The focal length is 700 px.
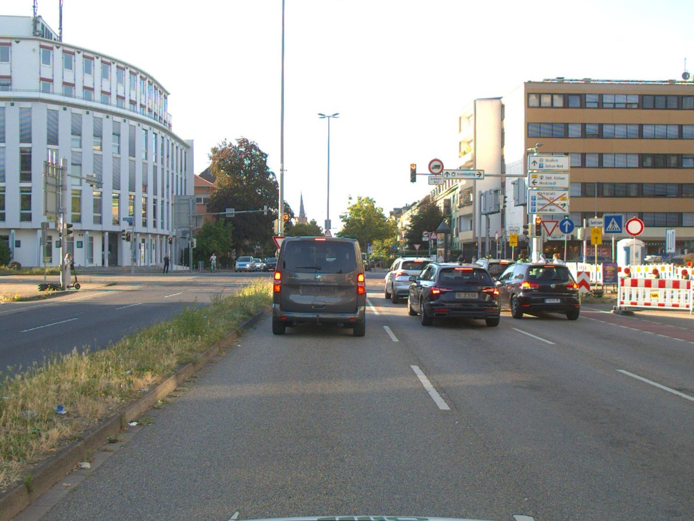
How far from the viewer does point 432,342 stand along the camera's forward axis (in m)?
13.3

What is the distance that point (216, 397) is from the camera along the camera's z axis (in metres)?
7.70

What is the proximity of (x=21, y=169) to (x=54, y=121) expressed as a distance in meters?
5.40

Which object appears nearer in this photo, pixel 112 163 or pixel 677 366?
pixel 677 366

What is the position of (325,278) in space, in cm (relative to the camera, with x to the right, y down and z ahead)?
(-41, 33, 1333)

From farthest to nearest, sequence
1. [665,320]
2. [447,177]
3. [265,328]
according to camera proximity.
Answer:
[447,177] > [665,320] > [265,328]

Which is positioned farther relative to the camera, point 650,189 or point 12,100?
point 650,189

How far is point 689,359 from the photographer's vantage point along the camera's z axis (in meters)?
11.3

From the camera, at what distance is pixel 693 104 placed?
71634 mm

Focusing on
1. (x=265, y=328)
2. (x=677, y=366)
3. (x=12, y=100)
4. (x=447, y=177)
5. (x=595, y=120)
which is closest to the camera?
(x=677, y=366)

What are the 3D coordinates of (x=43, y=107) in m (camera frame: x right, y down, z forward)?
(-29.21, -13.99, 66.92)

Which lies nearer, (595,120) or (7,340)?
(7,340)

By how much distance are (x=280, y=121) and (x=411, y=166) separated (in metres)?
6.34

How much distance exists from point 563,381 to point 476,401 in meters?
1.91

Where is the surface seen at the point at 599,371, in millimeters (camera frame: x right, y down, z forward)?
(3563, 1491, 9955)

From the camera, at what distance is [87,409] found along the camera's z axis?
237 inches

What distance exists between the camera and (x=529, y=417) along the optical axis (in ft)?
23.0

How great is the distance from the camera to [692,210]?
234ft

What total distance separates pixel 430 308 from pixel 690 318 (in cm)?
895

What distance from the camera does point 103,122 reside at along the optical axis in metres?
71.9

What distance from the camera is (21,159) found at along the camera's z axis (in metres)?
66.8

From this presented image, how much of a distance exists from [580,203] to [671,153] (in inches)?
420

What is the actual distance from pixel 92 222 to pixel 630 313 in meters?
60.6
